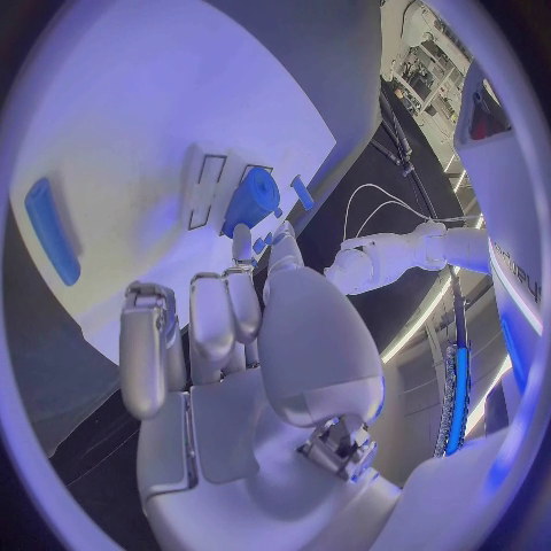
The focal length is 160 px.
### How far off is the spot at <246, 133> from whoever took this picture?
10.2 cm

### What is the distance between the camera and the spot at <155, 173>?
7.0 cm

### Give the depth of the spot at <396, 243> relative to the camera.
31.2 cm

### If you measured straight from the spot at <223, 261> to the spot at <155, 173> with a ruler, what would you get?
17.9 cm

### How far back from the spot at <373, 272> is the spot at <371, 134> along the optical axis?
7.9 cm

